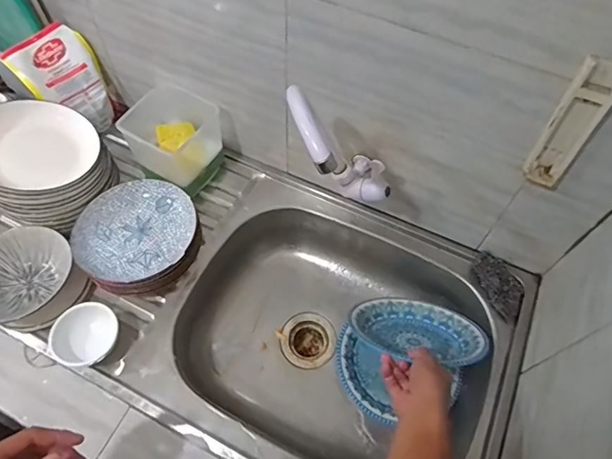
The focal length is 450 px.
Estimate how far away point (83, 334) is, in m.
0.68
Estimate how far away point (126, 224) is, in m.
0.76
